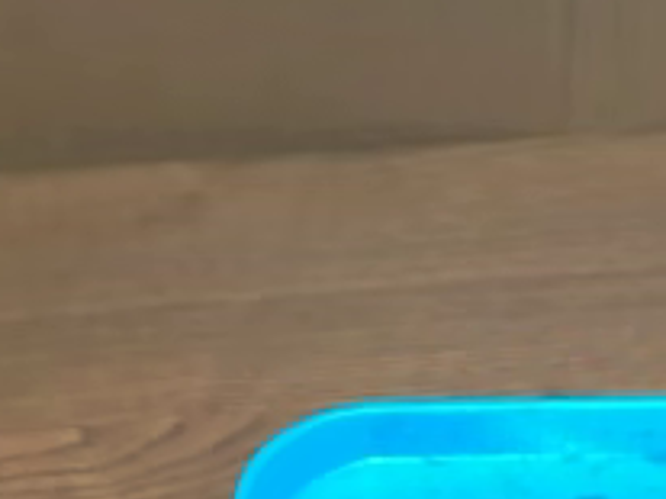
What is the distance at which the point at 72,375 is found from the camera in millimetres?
432

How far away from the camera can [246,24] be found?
22.95 inches

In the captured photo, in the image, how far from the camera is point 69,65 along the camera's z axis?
59.8cm

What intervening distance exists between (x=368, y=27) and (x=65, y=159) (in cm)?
19.6

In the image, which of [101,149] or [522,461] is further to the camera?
[101,149]

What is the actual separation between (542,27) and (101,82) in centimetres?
25.0

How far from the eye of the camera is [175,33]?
58.7cm

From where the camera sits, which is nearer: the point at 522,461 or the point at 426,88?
the point at 522,461

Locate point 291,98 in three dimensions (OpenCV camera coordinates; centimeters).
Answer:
(-2.4, -8.7, 60.7)

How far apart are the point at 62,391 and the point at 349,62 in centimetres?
26.6

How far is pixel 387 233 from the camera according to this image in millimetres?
520

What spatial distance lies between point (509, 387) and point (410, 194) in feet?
0.590

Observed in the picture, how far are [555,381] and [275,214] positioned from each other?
0.199m

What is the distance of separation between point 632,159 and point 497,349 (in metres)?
0.203

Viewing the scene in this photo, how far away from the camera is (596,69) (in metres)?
0.599

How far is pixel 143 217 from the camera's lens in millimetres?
556

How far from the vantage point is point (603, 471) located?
0.353 metres

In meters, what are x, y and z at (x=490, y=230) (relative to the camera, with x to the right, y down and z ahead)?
(0.078, -0.009, 0.517)

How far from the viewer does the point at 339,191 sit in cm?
56.9

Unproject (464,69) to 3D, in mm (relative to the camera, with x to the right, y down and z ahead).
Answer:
(76, -102, 599)
